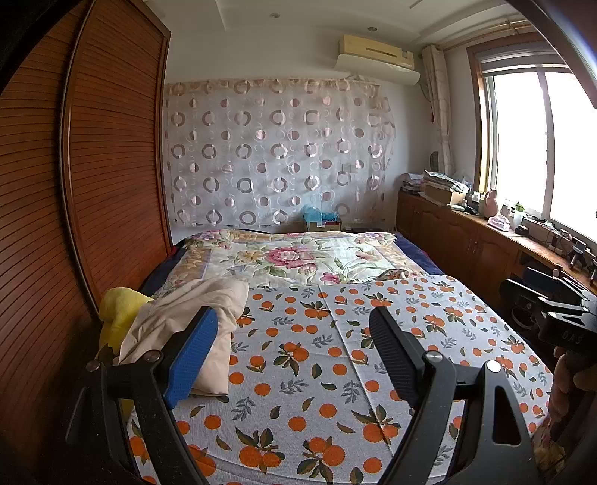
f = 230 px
How far back from the lens is the spot at pixel (328,76), in m?
1.64 metres
The spot at pixel (218,184) and the spot at pixel (410,204): distance, in m?
1.80 metres
Work out how far the spot at pixel (244,206) is from the spot at pixel (328,76). In m, please.
1.46 metres
I'd like the distance from the camera to the spot at pixel (485,255). In m, please.
1.12 metres
For this image, determine the depth of the spot at pixel (410,204). In m, please.
1.98 metres
What's the z-distance of the spot at pixel (218,184) from the camera, in m?
1.90 metres
What depth does the camera see the spot at pixel (219,119) at, in m?
1.68 metres
How far is the spot at pixel (219,119) away from the spot at pixel (460,318), in m?
2.07 metres
